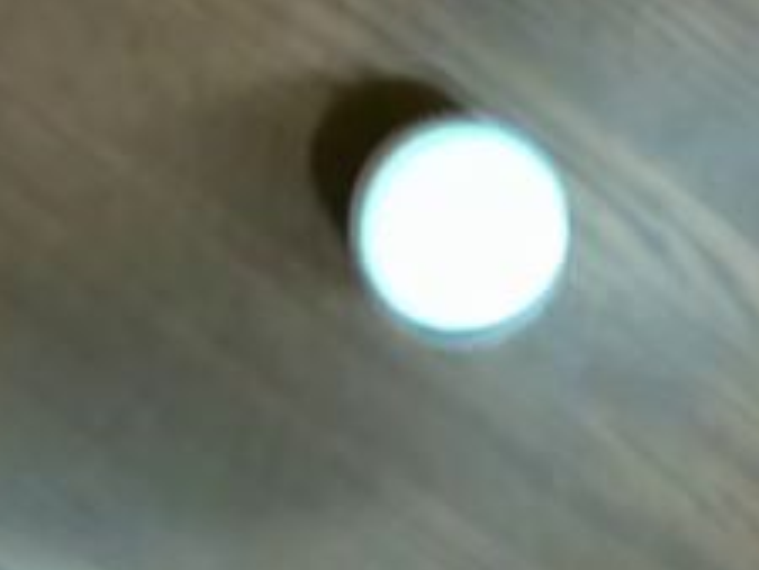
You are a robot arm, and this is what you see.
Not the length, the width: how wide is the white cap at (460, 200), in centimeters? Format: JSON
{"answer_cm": 3.1}
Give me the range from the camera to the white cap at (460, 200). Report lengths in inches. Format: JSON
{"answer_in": 6.0}
